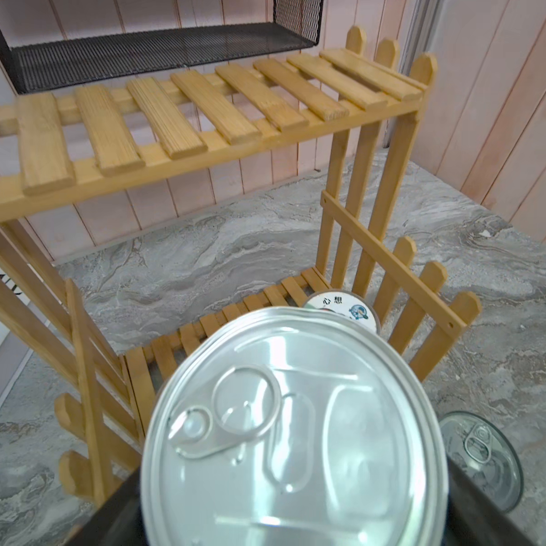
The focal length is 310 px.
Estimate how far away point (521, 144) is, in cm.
57.7
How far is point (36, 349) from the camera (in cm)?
18.0
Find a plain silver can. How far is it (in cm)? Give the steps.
Location: (294, 446)
Edge pixels: (149, 426), (438, 426)
Apparent span = 438 - 149 = 289 px
Physical span ≈ 7.5 cm
Depth = focal length * physical span / apparent span = 310 * 7.5 / 289 = 8.0 cm
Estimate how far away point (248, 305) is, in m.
0.408
